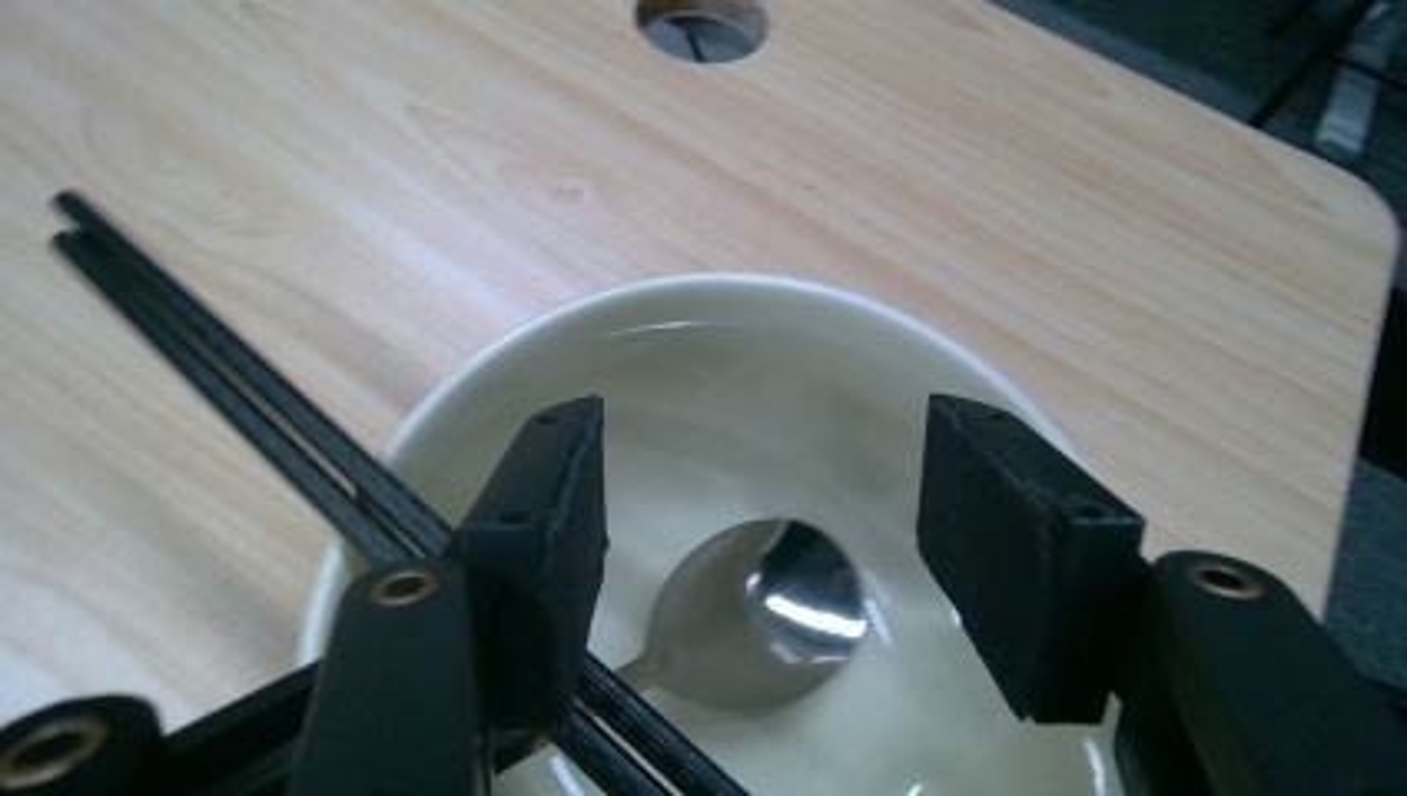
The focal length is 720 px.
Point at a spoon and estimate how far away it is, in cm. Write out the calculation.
Location: (758, 621)
Edges: (713, 703), (809, 525)
Apparent size = √((809 − 713)² + (703 − 525)²) = 202 px
True size ≈ 4.1 cm
Depth = focal length × true size ÷ apparent size = 720 × 4.1 ÷ 202 = 14.6 cm
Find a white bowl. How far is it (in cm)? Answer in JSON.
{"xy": [764, 376], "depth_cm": 14.2}
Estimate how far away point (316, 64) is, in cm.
23.5
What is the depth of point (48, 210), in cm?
20.0
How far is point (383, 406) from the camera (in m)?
0.185
